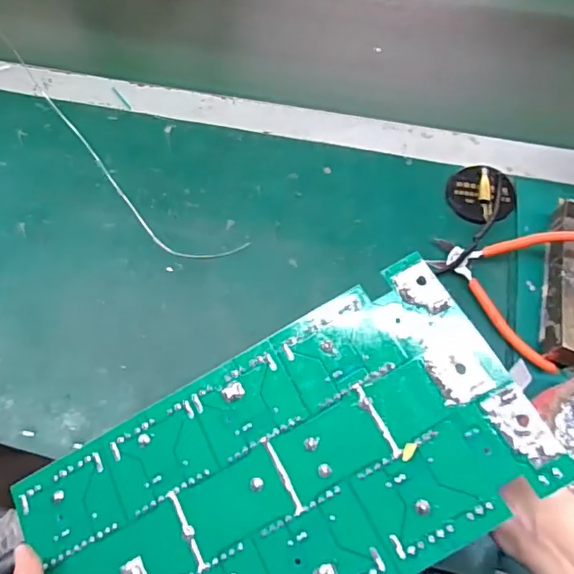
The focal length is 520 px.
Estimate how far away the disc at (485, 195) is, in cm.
56.3
